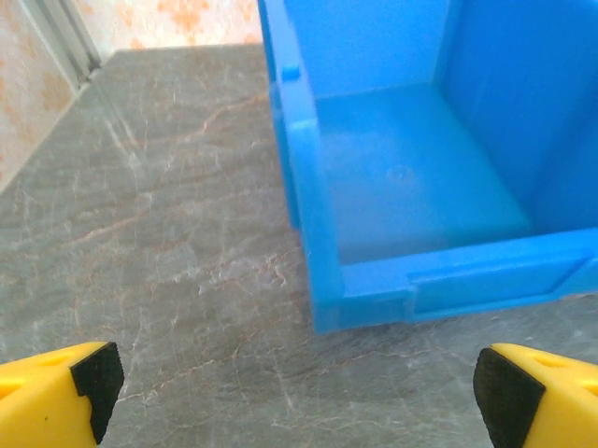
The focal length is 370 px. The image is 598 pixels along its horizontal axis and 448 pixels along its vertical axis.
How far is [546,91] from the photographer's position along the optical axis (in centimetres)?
19.7

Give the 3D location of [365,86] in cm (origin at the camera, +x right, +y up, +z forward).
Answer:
(6.2, 12.1, 31.9)

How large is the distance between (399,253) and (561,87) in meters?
0.119

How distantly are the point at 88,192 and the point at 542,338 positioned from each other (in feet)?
0.996

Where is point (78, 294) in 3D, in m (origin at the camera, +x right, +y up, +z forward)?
(-0.129, -0.042, 0.217)

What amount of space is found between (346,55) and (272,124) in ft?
0.268

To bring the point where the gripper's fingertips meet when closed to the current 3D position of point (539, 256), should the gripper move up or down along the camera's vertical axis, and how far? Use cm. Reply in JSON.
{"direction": "up", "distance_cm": 2.2}

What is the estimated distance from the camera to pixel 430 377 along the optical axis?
17.2 centimetres

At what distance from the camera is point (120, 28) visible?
0.434 m

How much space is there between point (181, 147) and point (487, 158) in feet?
0.763

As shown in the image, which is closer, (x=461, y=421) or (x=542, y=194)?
(x=461, y=421)

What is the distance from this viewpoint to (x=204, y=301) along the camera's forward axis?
20.8cm

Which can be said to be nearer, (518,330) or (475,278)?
(475,278)

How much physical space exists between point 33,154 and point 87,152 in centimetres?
5.1

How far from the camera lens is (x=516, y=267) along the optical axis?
14.6 centimetres

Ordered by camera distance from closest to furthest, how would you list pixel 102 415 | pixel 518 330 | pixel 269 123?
pixel 102 415 < pixel 518 330 < pixel 269 123

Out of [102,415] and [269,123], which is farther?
[269,123]

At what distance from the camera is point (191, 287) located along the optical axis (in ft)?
0.703

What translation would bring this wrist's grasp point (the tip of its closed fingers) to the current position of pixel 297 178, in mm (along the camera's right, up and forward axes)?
(0, 51, 34)

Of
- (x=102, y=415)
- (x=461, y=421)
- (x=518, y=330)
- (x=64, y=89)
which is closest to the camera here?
(x=102, y=415)

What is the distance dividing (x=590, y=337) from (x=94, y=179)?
0.330 meters

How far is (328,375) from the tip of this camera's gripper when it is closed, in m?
0.092

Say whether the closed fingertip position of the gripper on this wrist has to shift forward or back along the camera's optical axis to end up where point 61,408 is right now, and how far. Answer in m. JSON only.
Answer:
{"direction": "back", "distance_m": 0.022}

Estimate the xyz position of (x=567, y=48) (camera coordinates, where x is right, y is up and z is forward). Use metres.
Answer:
(0.135, 0.087, 0.180)

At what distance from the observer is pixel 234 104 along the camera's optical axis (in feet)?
1.098

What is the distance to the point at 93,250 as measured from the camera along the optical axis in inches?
9.38

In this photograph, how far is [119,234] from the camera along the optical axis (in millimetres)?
245
